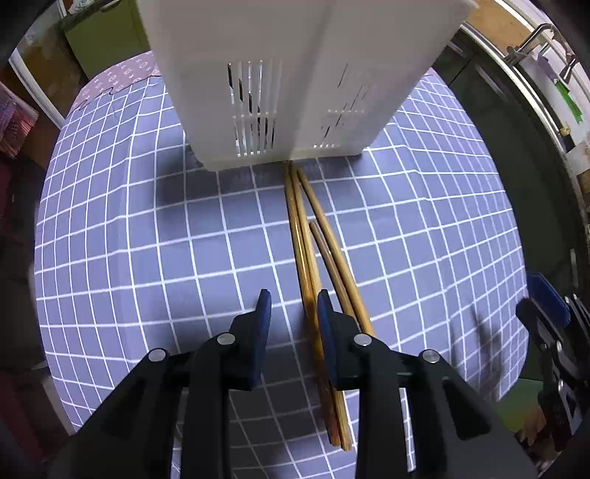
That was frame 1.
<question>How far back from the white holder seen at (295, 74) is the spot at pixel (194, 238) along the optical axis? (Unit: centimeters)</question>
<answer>6.5</answer>
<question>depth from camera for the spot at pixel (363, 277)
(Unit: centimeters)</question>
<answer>15.9</answer>
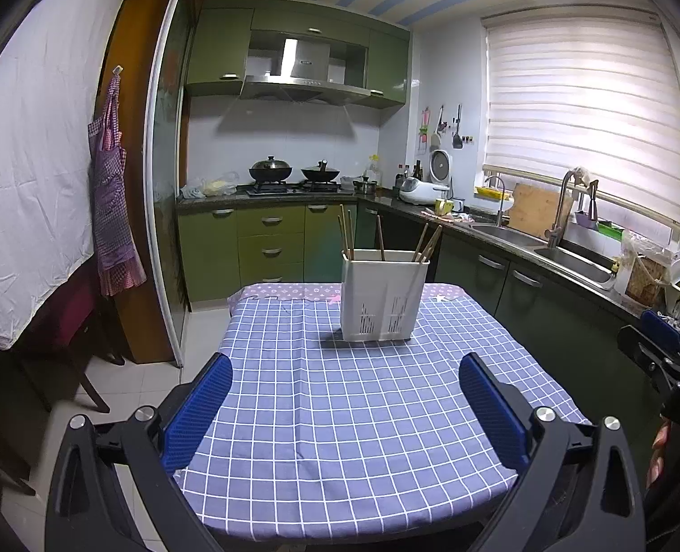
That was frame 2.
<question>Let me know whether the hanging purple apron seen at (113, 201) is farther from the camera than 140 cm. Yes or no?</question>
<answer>No</answer>
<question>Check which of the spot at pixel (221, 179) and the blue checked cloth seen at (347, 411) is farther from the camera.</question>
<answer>spot at pixel (221, 179)</answer>
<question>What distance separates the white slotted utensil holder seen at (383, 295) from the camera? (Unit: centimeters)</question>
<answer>46.4</answer>
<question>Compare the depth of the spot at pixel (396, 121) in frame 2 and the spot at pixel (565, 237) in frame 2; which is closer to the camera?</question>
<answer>spot at pixel (565, 237) in frame 2</answer>
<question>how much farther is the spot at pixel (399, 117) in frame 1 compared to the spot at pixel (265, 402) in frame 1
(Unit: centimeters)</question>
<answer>7.4</answer>
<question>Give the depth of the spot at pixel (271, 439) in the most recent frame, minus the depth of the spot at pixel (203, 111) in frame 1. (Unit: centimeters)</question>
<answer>19.7</answer>
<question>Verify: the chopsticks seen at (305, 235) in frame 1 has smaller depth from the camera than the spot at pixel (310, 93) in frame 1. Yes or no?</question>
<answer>No</answer>
